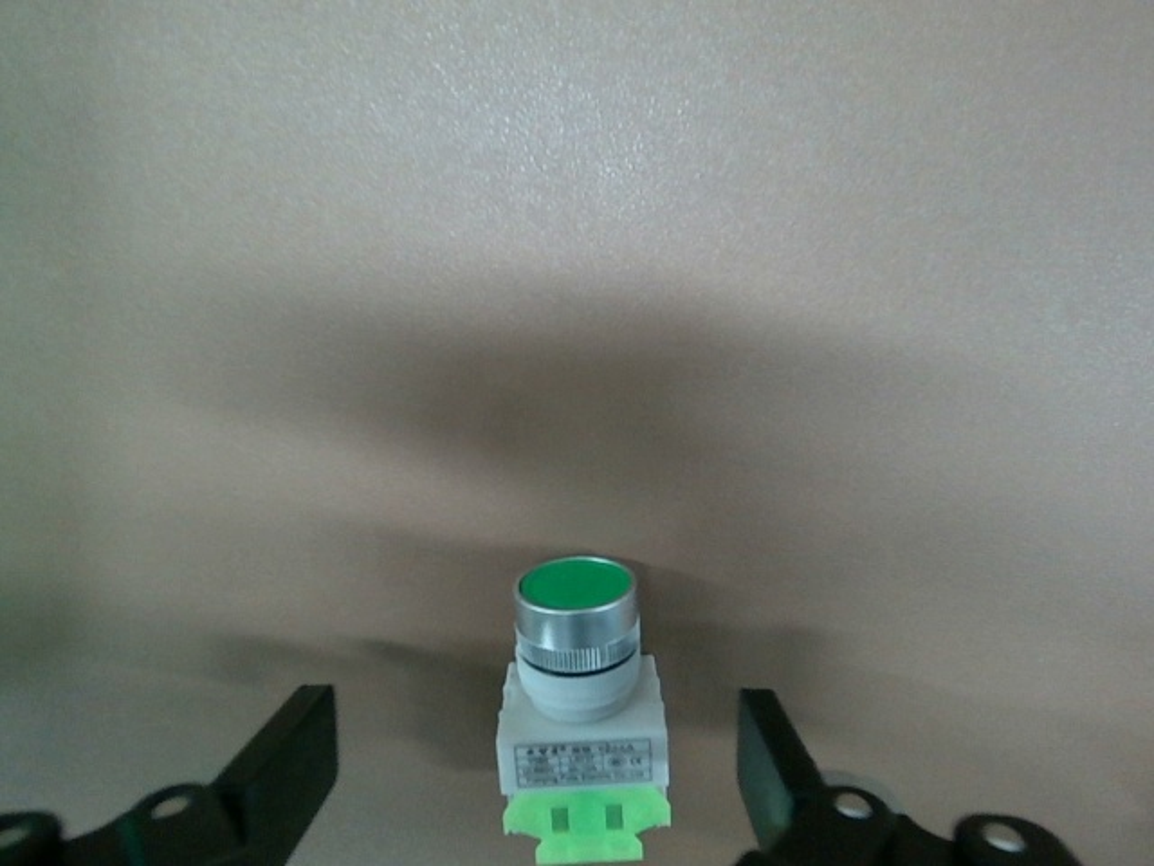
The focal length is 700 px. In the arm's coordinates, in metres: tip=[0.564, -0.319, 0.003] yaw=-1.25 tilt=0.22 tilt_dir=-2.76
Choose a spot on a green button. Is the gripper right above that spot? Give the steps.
Green button: pixel (577, 704)
Spot straight below the gripper: (538, 705)
Gap right in the picture ≈ 0.010 m
Gap up in the picture ≈ 0.007 m
Picture right, in the arm's axes = (cos(yaw), sin(yaw)) = (cos(-1.25), sin(-1.25)) = (0.315, -0.949)
Picture up, in the arm's axes = (-sin(yaw), cos(yaw)) = (0.949, 0.315)
Move = gap right * picture right + gap up * picture up = 0.010 * (0.315, -0.949) + 0.007 * (0.949, 0.315) = (0.010, -0.007) m
Goal = tip + move = (0.564, -0.319) + (0.010, -0.007) = (0.574, -0.326) m
Distance to move = sqrt(0.010^2 + (-0.007)^2) = 0.012 m
Lined up (within 0.02 m)? 0.012 < 0.02, so yes
